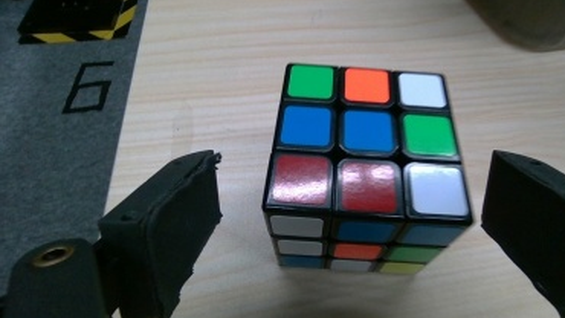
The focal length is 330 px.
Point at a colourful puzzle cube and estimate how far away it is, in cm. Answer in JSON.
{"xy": [367, 210], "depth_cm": 8.8}
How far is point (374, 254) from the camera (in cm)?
11.1
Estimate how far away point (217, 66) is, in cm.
19.3
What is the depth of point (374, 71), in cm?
11.6
